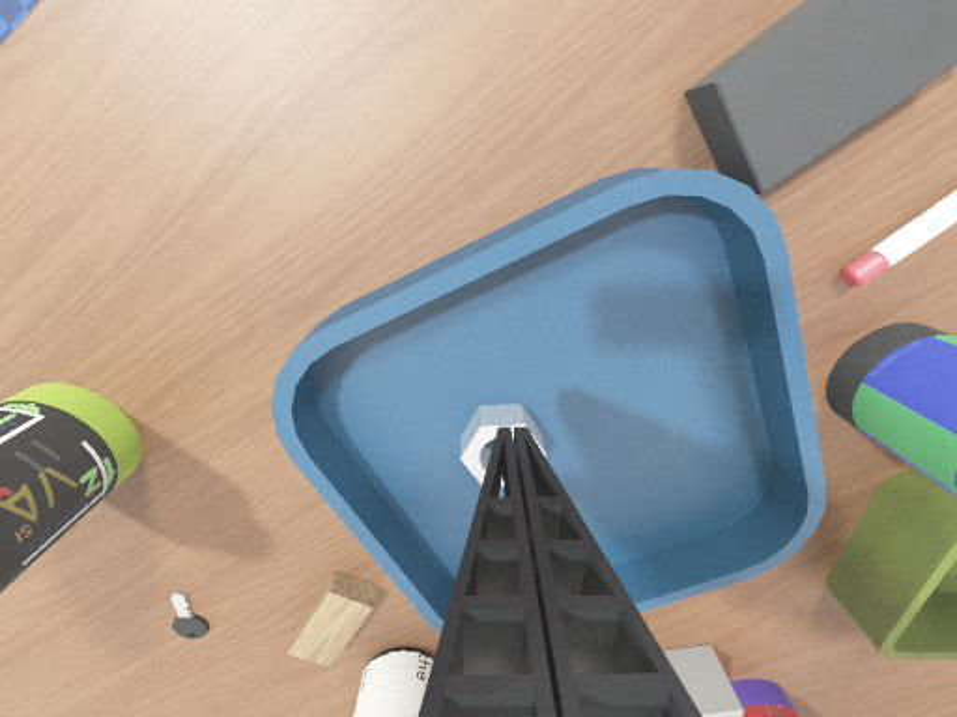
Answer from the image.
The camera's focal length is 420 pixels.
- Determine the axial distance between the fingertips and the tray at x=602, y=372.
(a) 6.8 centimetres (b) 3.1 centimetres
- (a)
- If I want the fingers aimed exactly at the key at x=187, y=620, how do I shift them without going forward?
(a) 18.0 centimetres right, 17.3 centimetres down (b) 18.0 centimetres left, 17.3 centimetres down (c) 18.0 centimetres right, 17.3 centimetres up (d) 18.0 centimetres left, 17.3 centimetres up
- (b)
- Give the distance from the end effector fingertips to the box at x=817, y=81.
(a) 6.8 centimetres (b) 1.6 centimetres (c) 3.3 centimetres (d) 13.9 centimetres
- (d)
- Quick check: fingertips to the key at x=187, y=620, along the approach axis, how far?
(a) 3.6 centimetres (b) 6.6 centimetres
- (b)
